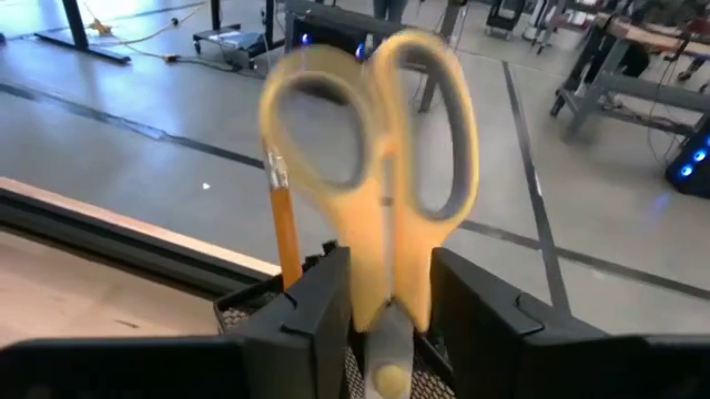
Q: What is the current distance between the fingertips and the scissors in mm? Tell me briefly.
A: 6 millimeters, roughly.
